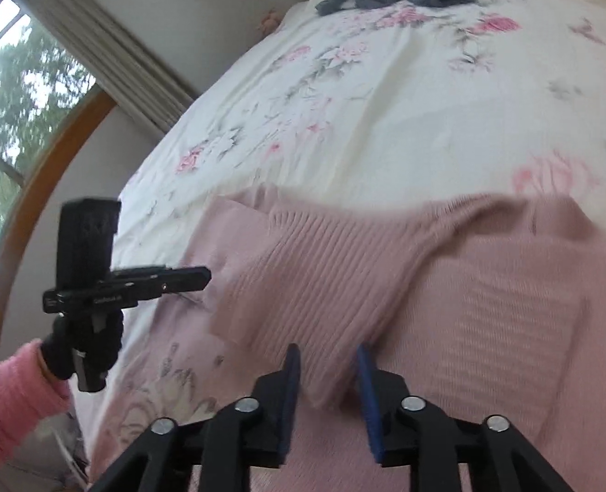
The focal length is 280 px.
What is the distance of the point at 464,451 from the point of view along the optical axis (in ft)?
0.175

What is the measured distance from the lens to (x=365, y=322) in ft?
0.553

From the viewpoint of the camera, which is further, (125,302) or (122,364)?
(122,364)

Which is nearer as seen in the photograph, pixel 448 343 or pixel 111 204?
pixel 448 343

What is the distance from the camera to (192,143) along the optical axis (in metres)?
0.667

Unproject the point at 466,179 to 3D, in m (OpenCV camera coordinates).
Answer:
(0.135, -0.060, 0.205)

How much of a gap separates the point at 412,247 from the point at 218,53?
5.582 feet

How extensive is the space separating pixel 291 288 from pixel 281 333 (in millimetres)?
36

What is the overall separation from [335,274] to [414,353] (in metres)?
0.080

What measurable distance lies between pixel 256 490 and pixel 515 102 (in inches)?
16.84

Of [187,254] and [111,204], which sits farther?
[187,254]

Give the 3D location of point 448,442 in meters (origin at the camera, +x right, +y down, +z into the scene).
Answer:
(0.038, 0.051, 0.053)

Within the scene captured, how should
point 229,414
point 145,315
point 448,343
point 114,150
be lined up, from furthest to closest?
point 114,150
point 145,315
point 448,343
point 229,414

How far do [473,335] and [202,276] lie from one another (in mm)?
220

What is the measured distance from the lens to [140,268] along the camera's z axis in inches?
10.91

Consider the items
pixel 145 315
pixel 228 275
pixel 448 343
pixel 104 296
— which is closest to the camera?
pixel 448 343

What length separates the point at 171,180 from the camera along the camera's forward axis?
1.937ft

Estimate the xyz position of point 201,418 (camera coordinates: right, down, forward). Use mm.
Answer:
(-99, 157, 217)

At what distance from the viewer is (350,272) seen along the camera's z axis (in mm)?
196

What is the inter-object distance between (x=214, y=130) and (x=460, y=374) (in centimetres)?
68.4

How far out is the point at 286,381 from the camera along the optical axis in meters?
0.093

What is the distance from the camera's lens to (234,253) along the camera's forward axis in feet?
1.055

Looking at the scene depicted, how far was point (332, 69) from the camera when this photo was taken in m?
0.486
